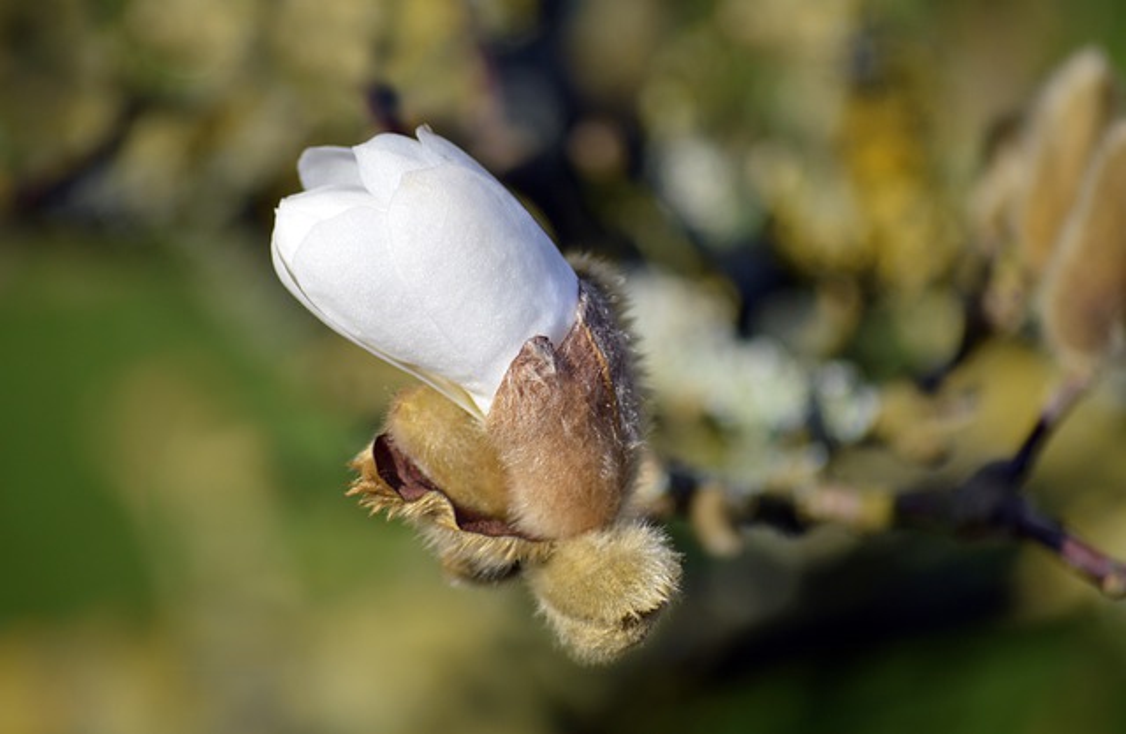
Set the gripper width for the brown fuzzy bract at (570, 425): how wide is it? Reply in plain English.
About 14 millimetres, judging by the image.

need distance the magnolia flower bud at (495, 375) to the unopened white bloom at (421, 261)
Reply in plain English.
About 14 millimetres apart.

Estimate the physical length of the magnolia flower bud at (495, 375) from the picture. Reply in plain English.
Probably 53 millimetres.

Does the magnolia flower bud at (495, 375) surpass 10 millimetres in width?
yes

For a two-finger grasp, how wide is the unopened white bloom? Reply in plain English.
Around 19 millimetres, I'd say.

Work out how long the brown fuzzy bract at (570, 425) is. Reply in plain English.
Looks like 24 millimetres.

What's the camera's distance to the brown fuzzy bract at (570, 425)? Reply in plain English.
Maybe 175 millimetres.

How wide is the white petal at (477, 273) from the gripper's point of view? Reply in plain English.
Probably around 13 millimetres.

